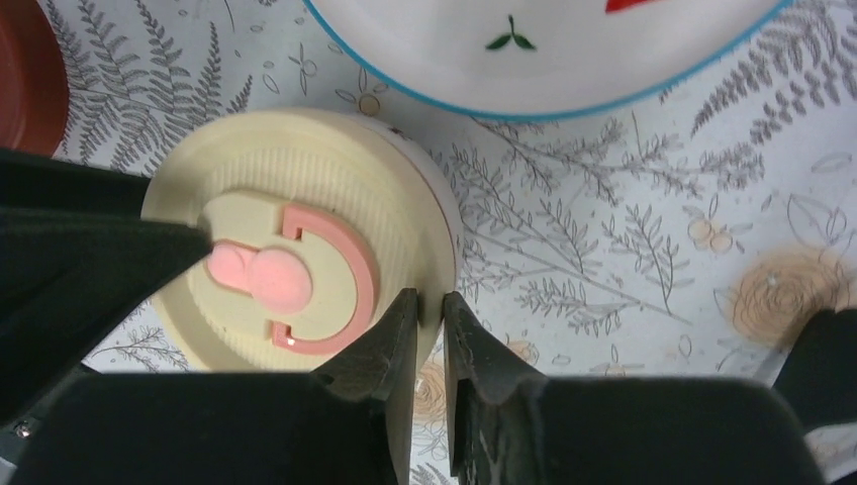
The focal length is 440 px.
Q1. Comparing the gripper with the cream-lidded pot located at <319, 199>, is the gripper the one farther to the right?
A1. Yes.

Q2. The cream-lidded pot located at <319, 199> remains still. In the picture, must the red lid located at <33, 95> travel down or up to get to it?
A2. Down.

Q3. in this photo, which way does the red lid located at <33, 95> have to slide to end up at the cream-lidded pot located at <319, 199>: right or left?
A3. Right.

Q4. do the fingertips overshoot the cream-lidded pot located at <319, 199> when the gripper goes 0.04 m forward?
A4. Yes.

